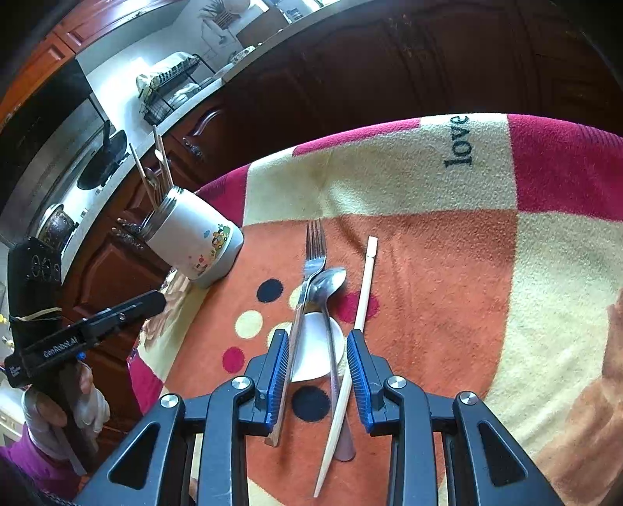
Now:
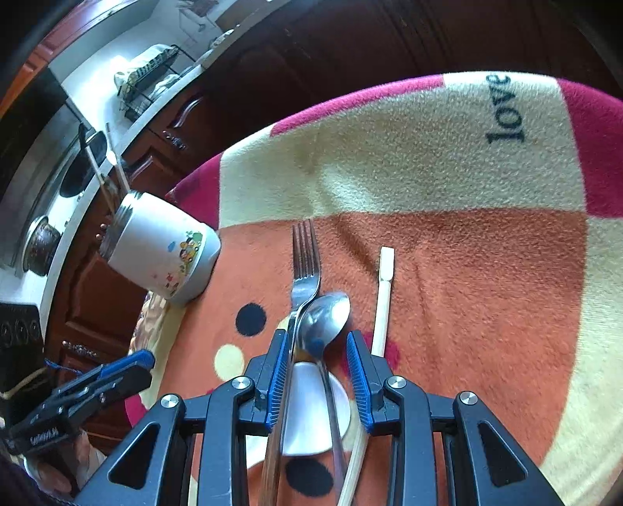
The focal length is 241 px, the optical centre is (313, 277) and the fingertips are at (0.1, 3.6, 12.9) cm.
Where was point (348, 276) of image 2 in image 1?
[345, 257]
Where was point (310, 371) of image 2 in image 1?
[316, 318]
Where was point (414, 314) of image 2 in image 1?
[389, 278]
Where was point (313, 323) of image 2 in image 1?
[318, 289]
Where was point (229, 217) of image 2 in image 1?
[253, 217]
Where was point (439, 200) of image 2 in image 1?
[409, 206]
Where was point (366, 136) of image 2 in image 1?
[363, 162]
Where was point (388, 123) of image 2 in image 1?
[379, 153]
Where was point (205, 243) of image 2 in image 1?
[232, 236]
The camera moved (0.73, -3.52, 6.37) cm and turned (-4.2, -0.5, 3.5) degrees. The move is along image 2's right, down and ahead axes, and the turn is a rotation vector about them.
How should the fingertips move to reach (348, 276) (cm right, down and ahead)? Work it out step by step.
In image 1: (345, 257)
Lens distortion: small
Without the rotation = (345, 257) rotated by (4.2, 0.5, -3.5) degrees = (346, 237)
Shift in y = 237 − 276 = -39 px
Pixels from centre = 237 − 277 = -40 px
Depth = (focal length × move down − pixels from centre × move ahead) / shift = (241 × (-3.52) − (-40) × 6.37) / (-39) = (-848.32 − (-254.8)) / (-39) = -593.52 / (-39) = 15.2 cm
Right of the camera = (x − centre x) × depth / focal length = (348 − 313) × 15.2 / 241 = 2.2 cm
Down from the camera = (y − centre y) × depth / focal length = (276 − 277) × 15.2 / 241 = -0.1 cm
Offset = (right, down, depth) − fingertips = (2.2, -0.1, 15.2) − (0.1, 3.6, 12.9) = (2.1, -3.7, 2.3) cm
Is that point where the fingertips would close? no
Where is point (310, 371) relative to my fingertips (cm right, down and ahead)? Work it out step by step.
In image 1: (316, 318)
Lens distortion: too large to triangulate
Depth by eye ≈ 12.9 cm
Right of the camera ≈ -0.2 cm
Down from the camera ≈ 5.3 cm
Offset = (right, down, depth) − fingertips = (-0.2, 5.3, 12.9) − (0.1, 3.6, 12.9) = (-0.3, 1.7, 0.0) cm
Is that point where the fingertips would close? maybe
